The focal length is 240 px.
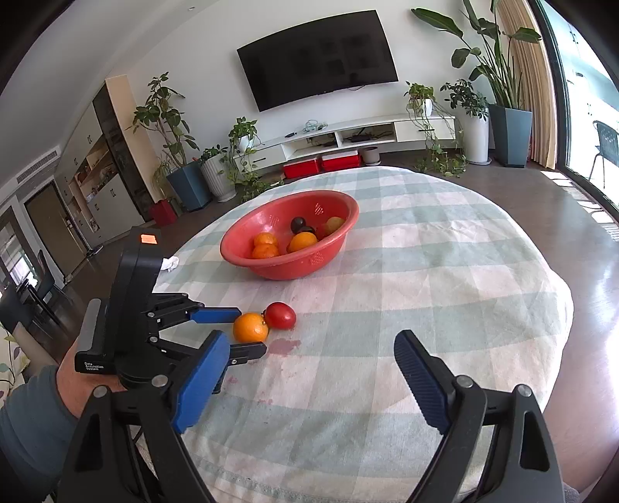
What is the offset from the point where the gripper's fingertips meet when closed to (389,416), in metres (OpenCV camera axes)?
(0.059, 0.076, 0.020)

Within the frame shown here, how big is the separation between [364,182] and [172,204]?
281.6cm

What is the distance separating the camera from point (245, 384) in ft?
0.680

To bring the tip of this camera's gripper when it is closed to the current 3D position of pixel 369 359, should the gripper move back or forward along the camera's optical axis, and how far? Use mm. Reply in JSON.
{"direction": "forward", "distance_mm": 66}

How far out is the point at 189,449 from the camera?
15.2 cm

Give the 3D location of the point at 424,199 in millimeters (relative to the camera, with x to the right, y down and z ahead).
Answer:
(205, -125, 378)

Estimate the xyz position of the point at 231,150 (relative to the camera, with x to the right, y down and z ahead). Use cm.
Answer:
(-77.9, -116.3, 204.2)

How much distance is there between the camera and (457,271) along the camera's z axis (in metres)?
0.235

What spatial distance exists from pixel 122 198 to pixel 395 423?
403.9cm

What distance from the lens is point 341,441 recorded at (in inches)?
5.63

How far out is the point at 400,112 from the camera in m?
1.732

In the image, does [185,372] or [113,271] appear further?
[113,271]

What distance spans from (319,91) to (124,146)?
259.9cm

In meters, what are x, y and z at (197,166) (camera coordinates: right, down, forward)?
(-1.250, -1.137, 2.257)

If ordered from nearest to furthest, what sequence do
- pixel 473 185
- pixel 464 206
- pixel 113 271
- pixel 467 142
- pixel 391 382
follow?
pixel 391 382 → pixel 464 206 → pixel 473 185 → pixel 467 142 → pixel 113 271

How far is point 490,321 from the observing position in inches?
6.90

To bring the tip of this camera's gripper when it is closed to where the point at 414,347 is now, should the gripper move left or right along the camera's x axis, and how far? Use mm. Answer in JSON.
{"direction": "right", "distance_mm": 44}

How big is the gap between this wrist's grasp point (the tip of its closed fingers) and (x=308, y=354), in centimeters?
10.0

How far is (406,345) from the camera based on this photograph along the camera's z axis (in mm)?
99

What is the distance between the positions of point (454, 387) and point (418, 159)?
2208 mm

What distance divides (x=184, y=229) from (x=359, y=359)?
2428 mm

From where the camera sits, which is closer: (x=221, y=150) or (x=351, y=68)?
(x=351, y=68)

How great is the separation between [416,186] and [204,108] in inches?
102.24

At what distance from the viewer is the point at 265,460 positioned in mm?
140

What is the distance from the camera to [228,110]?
1974 mm

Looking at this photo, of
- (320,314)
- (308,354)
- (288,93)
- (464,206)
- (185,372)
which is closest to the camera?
(185,372)
